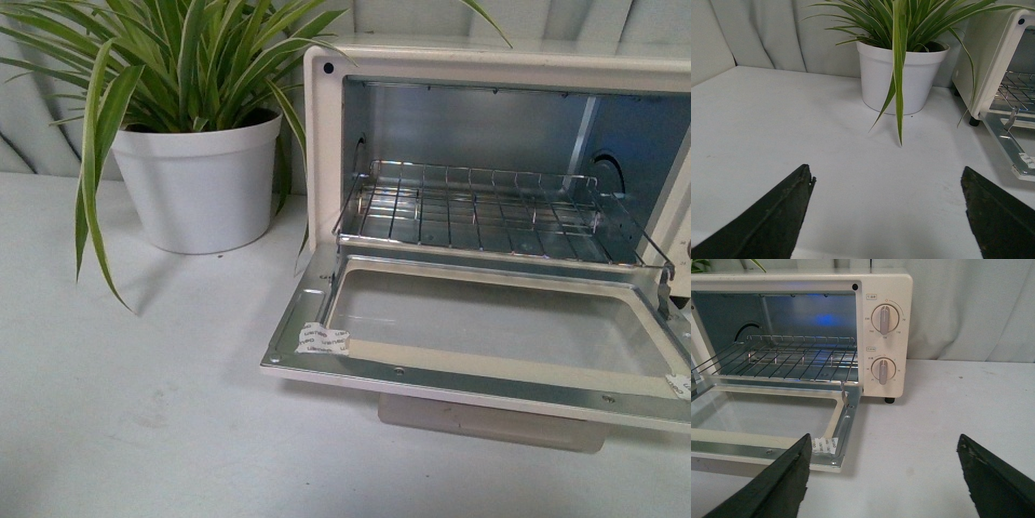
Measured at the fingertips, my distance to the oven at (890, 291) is 22.0 centimetres.
